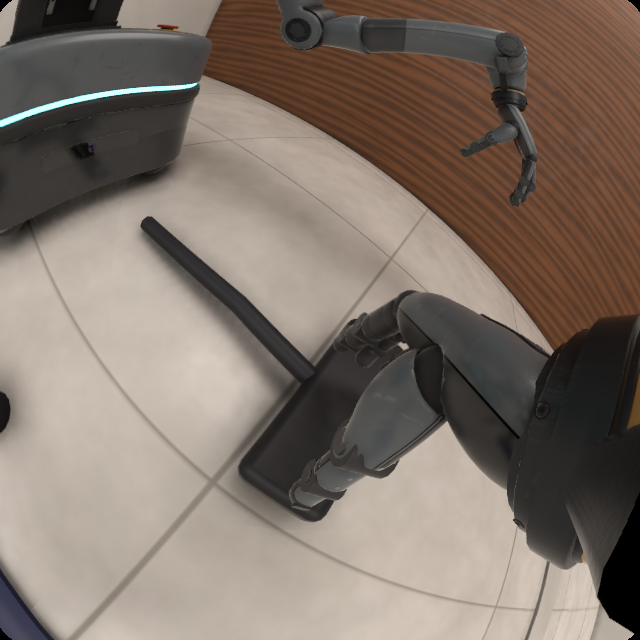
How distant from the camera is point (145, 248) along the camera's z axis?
27.7cm

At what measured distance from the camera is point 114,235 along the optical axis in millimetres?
262

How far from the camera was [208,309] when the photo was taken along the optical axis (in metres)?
0.28

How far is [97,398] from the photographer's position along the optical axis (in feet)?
0.56

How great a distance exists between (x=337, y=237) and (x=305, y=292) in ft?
0.57

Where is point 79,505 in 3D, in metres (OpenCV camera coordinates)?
(-0.193, 0.149, 0.114)

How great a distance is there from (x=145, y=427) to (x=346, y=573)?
0.23 meters

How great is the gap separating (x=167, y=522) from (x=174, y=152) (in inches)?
19.14

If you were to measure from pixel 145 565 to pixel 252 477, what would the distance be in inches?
5.17

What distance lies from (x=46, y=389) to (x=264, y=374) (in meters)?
0.23

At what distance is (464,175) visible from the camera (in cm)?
80.6

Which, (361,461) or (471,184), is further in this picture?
(471,184)

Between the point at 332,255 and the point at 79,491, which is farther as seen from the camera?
the point at 332,255

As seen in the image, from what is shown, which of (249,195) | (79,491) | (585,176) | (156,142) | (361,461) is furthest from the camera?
(585,176)

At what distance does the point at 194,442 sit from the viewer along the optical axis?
7.83 inches

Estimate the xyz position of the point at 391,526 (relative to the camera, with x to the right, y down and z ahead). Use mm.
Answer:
(79, 227, 226)

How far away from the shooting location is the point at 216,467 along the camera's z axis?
0.20 meters

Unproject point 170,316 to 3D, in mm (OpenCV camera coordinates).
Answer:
(-157, -4, 251)

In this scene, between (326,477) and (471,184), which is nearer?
(326,477)

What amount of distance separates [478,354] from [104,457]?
0.852 feet

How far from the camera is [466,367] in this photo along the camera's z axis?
0.212ft

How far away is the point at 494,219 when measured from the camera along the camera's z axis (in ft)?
2.74

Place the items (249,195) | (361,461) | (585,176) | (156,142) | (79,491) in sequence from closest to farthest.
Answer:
(361,461), (79,491), (156,142), (249,195), (585,176)
